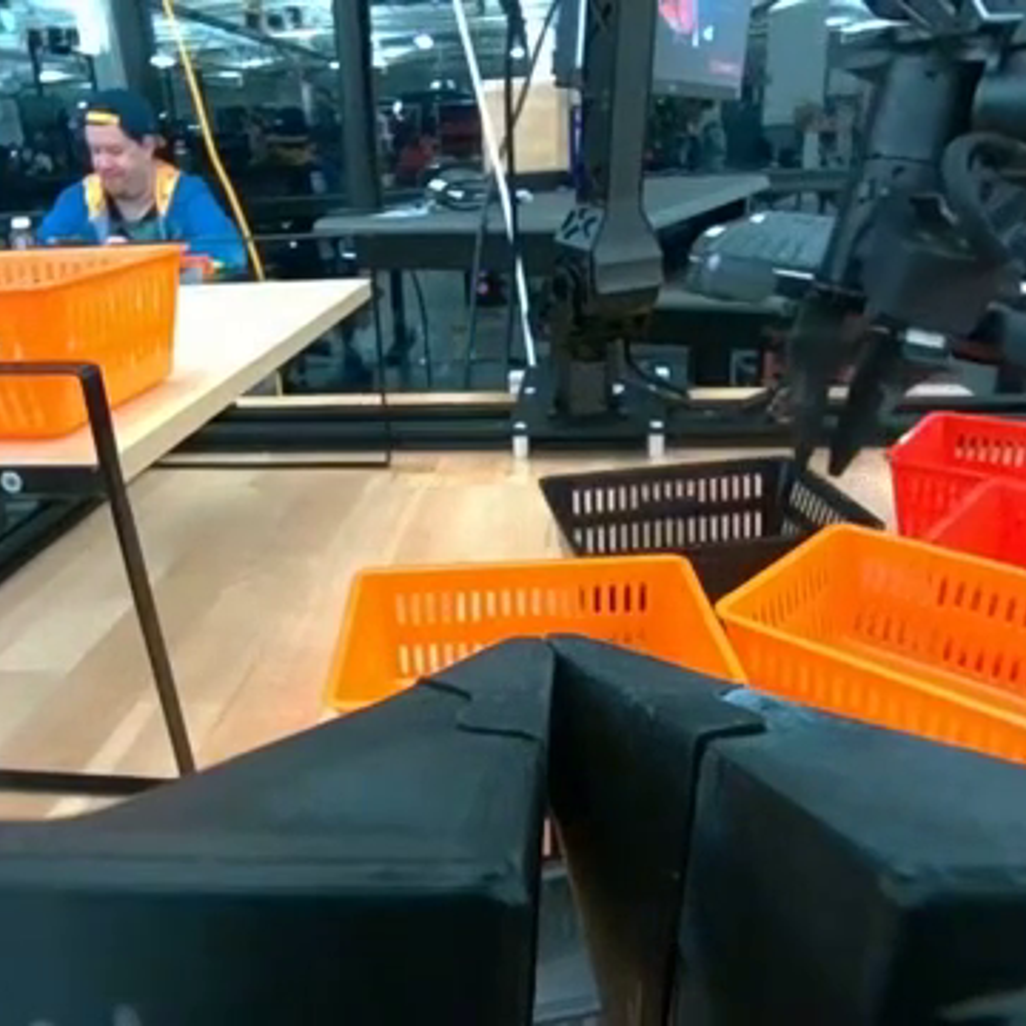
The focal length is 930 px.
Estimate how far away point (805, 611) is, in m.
0.436
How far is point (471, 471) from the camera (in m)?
0.746
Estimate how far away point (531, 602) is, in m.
0.424
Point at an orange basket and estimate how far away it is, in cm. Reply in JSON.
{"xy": [431, 614], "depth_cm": 42.3}
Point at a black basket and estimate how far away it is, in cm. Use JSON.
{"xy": [728, 511], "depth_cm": 54.9}
